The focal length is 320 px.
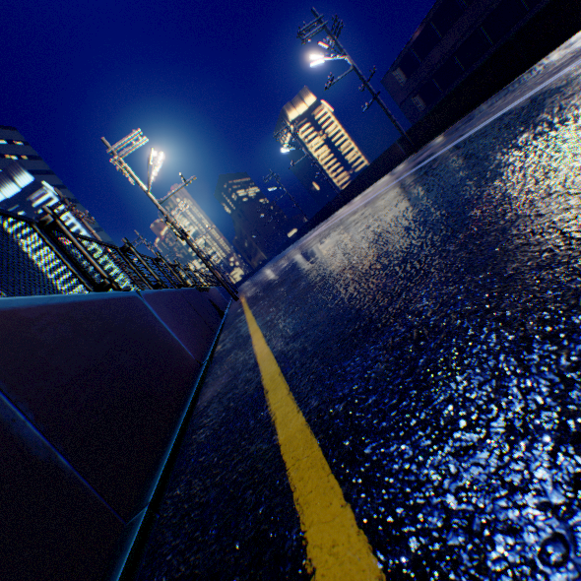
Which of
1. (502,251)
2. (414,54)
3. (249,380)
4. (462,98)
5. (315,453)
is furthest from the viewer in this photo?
(414,54)

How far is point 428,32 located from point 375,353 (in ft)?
107

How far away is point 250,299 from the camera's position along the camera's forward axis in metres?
9.41

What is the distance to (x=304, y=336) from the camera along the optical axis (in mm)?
2258

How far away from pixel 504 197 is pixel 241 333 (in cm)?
360

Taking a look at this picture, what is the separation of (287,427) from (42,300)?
1868mm

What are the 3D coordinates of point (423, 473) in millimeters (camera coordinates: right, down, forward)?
(295, 404, 715)

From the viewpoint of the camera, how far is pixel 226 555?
925 mm

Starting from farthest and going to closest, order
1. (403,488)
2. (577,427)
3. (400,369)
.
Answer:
(400,369) → (403,488) → (577,427)

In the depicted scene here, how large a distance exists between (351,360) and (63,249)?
3.80 metres

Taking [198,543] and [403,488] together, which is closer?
[403,488]

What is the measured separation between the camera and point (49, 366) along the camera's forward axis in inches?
66.8

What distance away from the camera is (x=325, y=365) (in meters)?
1.57

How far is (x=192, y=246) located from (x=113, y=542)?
48.7 ft

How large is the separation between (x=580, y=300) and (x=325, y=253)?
520 cm

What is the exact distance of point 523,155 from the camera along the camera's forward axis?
7.61 feet

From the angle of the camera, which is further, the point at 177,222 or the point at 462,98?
the point at 177,222

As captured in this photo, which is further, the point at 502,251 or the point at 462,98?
the point at 462,98

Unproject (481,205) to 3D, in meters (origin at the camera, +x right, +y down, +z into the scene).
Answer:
(1.22, -0.55, 2.01)

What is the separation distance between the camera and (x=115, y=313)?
297 centimetres

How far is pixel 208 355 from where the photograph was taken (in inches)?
179

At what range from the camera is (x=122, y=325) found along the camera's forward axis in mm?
2918

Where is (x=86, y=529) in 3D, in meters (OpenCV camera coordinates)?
(-0.80, 0.93, 1.25)
